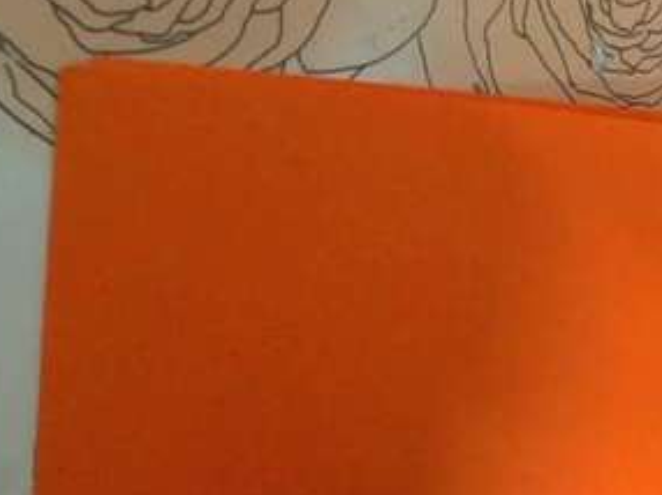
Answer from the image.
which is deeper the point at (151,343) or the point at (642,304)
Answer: point at (642,304)
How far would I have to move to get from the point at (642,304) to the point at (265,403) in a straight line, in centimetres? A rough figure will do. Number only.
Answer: 4
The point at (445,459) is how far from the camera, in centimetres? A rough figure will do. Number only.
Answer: 9
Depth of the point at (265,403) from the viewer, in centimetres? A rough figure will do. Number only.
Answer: 8
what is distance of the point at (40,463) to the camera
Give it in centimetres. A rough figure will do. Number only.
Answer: 7
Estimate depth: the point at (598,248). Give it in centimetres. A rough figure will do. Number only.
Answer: 9
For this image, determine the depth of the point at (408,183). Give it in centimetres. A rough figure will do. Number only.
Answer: 8
